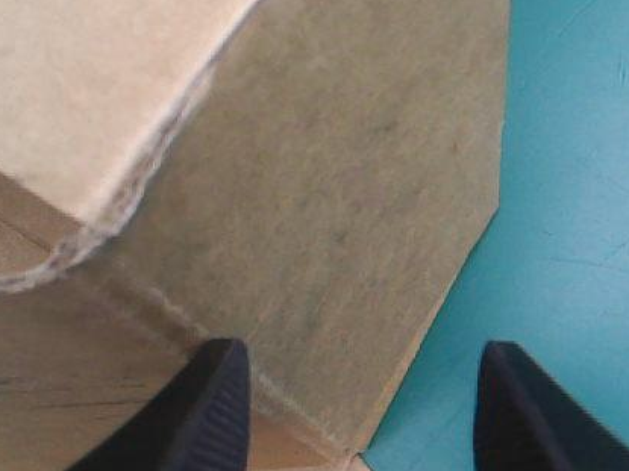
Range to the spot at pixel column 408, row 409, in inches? 10.2 in
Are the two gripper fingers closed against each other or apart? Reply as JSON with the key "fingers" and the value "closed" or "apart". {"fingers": "apart"}
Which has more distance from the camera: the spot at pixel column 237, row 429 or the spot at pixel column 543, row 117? the spot at pixel column 543, row 117
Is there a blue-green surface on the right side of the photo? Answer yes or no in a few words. Yes, there is.
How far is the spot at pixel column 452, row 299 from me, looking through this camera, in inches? 10.3 in
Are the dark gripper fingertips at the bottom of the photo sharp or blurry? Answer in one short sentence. The dark gripper fingertips look blurry.
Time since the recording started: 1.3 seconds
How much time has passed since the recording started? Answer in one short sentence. 1.3 seconds have passed since the recording started.
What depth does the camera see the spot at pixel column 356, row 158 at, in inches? 5.2 in
